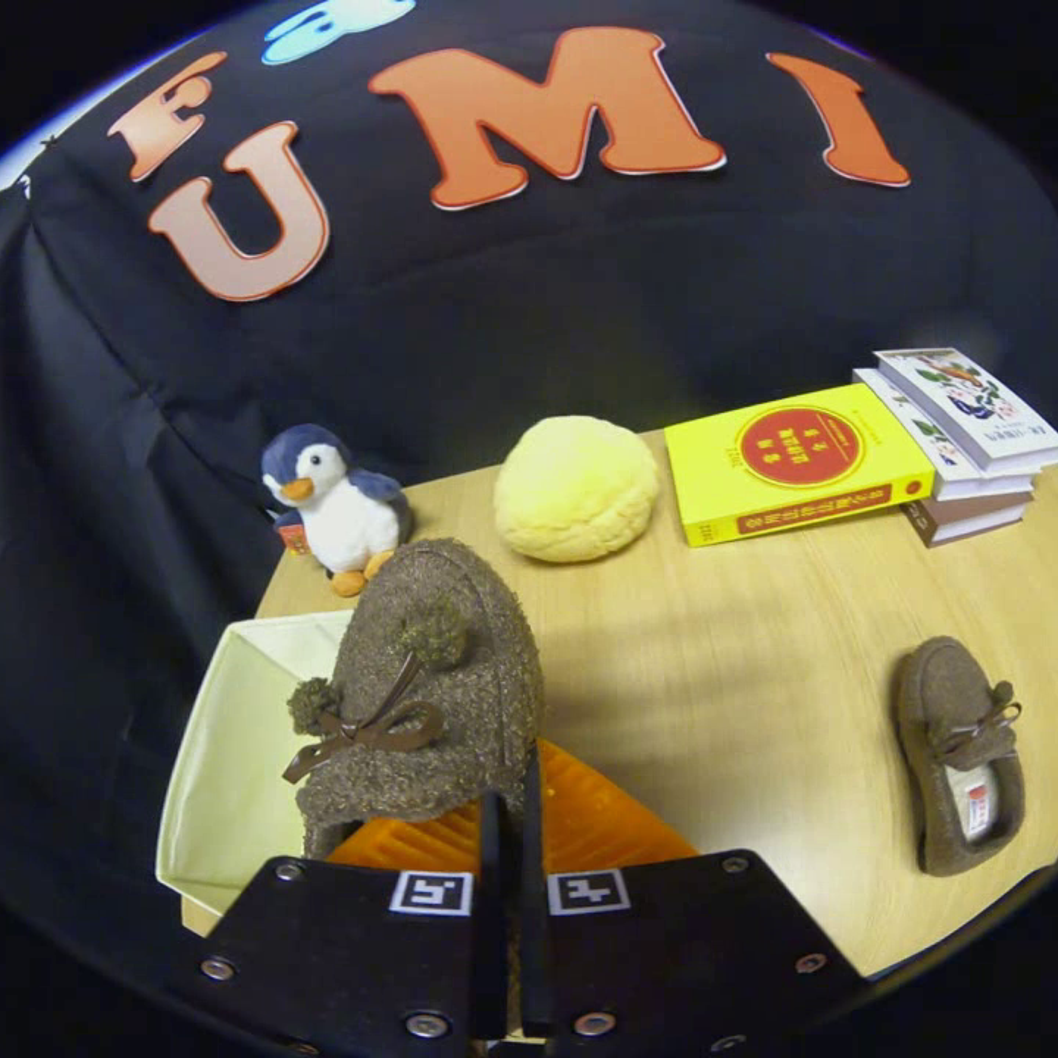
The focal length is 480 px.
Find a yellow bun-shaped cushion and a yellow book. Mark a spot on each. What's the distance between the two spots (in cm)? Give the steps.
Yellow bun-shaped cushion: at (575, 490), depth ≈ 42.9 cm
Yellow book: at (797, 460), depth ≈ 42.7 cm
Gap in the image plane ≈ 23.8 cm
Depth gap = 42.9 − 42.7 = 0.2 cm
Distance = √(gap in the image plane² + depth gap²) = √(23.8² + 0.2²) = 23.8 cm
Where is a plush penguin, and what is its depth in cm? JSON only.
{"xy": [346, 501], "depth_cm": 52.8}
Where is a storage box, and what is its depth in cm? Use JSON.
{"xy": [228, 817], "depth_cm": 26.5}
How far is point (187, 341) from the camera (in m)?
0.65
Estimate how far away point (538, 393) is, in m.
0.68
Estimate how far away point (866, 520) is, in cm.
40.5
